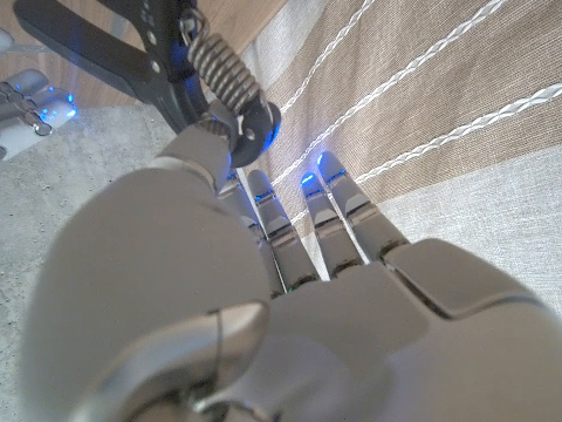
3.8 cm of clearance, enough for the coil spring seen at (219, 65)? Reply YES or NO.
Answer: YES
